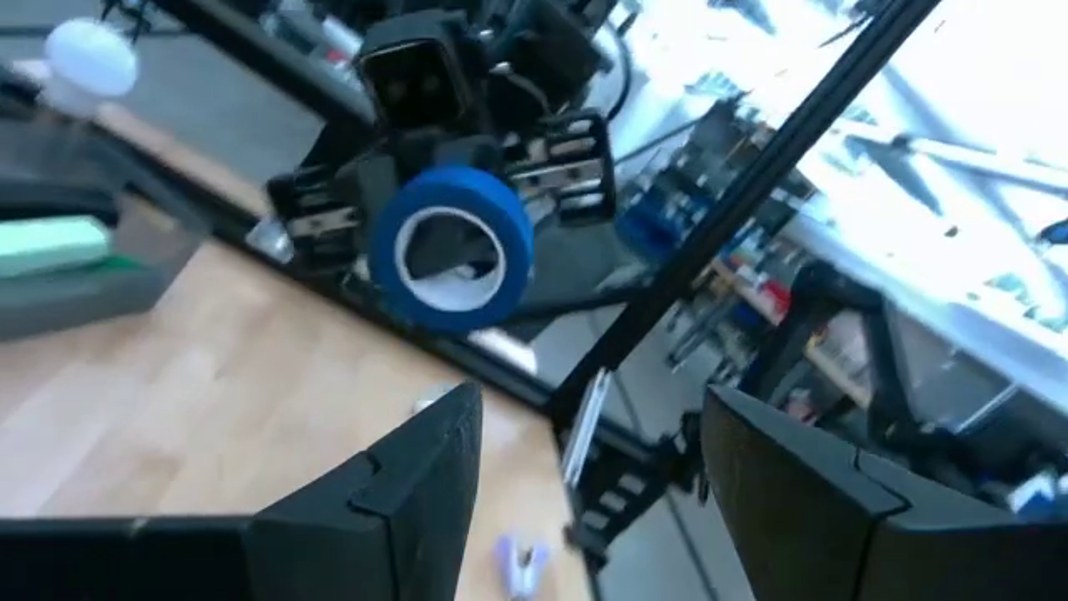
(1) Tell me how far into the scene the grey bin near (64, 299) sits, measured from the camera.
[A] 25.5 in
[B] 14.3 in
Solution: [B] 14.3 in
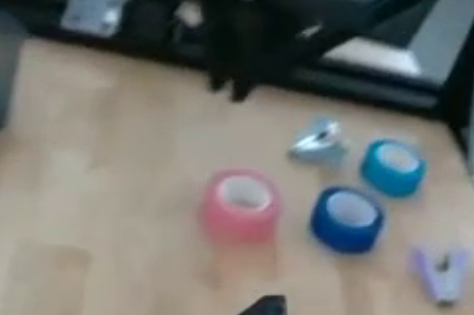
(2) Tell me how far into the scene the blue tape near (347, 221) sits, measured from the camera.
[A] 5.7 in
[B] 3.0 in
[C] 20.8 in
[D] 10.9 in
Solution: [C] 20.8 in
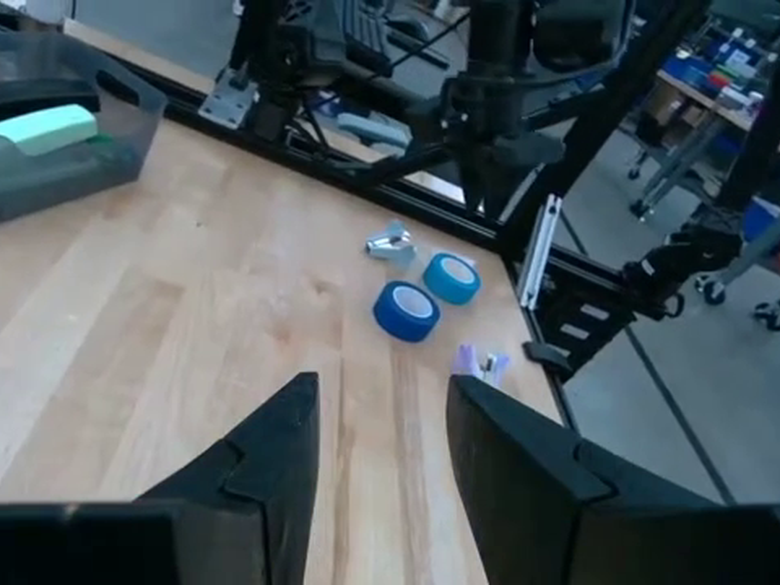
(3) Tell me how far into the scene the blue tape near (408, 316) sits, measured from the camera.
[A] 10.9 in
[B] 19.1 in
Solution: [B] 19.1 in
